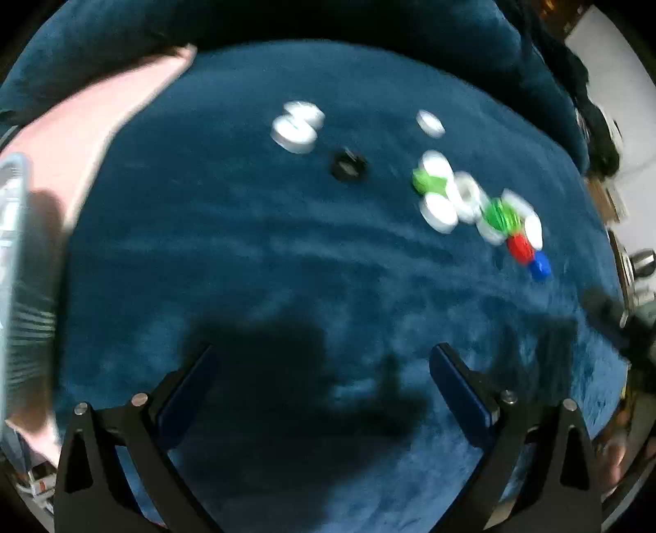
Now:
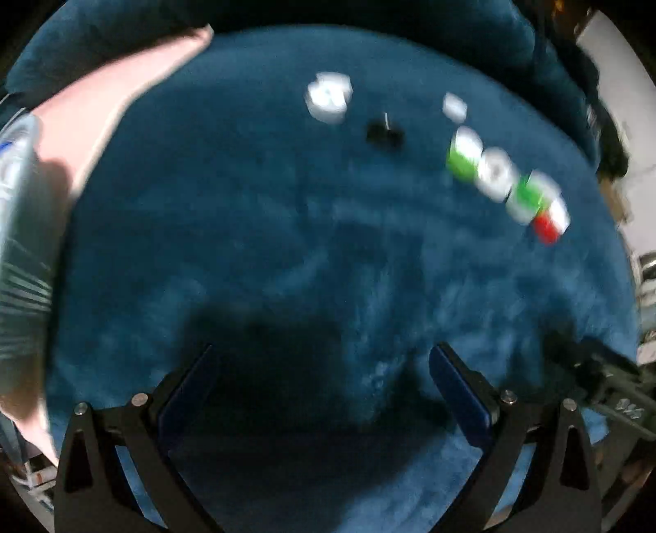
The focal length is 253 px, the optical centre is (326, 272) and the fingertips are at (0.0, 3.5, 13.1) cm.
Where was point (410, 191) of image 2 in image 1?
[372, 223]
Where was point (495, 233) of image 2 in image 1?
[459, 259]
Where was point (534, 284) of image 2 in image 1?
[500, 306]
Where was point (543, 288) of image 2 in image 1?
[510, 309]
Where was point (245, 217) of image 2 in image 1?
[217, 255]
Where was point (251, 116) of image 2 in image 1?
[223, 150]
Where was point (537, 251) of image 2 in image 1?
[507, 273]
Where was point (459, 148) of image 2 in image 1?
[426, 173]
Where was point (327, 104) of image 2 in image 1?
[294, 136]
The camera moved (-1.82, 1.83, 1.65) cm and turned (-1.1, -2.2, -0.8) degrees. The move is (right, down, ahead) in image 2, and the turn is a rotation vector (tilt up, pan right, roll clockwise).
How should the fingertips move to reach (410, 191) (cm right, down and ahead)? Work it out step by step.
Match in image 1: (372, 223)
Lens distortion: too large to triangulate
Estimated depth: about 17.3 cm
Right of the camera: about 6.2 cm
Down from the camera: about -6.0 cm
From the fingertips = (right, down, depth) - fingertips = (6.2, -6.0, 17.3) - (0.0, 3.5, 13.1) = (6.2, -9.5, 4.2) cm
Between the fingers? no
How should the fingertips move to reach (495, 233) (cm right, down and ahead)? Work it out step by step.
Match in image 1: (459, 259)
Lens distortion: too large to triangulate
Estimated depth: about 17.6 cm
Right of the camera: about 14.1 cm
Down from the camera: about -3.3 cm
From the fingertips = (right, down, depth) - fingertips = (14.1, -3.3, 17.6) - (0.0, 3.5, 13.1) = (14.1, -6.8, 4.5) cm
Between the fingers? no
